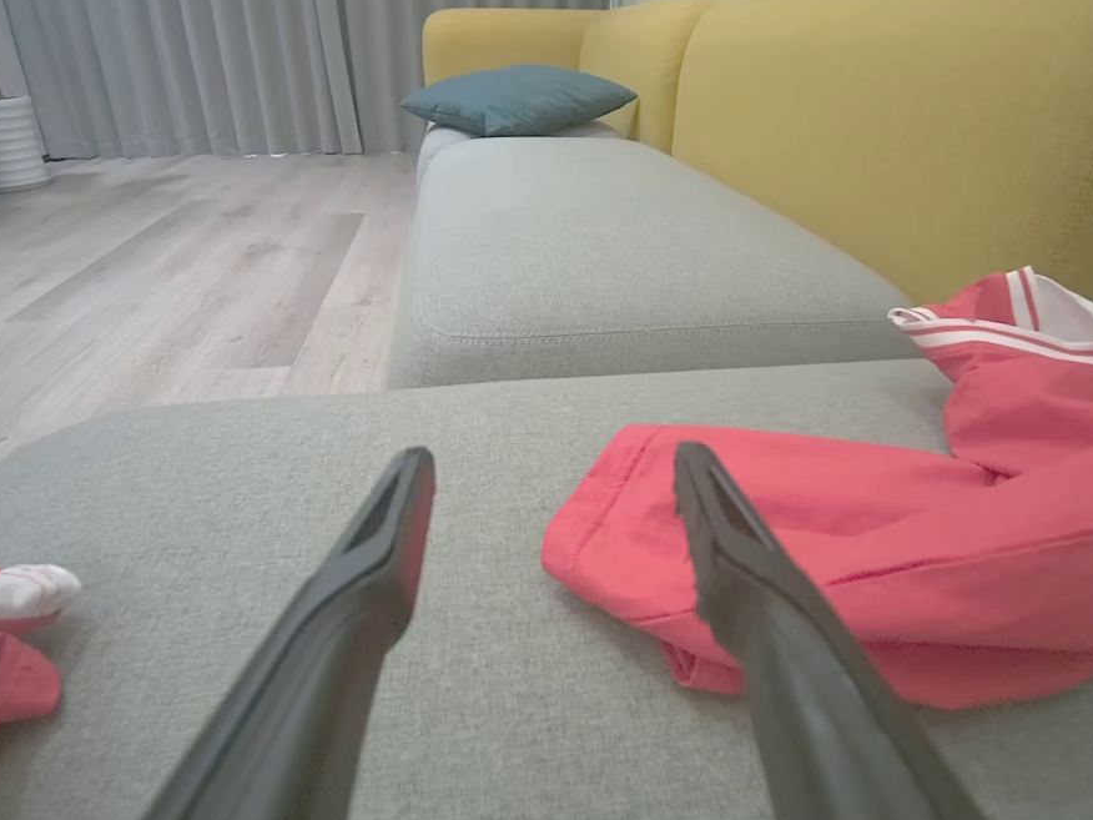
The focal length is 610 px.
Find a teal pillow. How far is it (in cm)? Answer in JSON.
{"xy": [530, 99], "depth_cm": 153.0}
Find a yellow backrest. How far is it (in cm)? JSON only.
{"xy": [1063, 107], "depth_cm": 52.2}
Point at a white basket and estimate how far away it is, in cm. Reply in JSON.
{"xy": [15, 170], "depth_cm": 250.3}
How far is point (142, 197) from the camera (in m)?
2.465
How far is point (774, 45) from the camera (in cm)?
100.9
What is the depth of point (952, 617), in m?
0.168
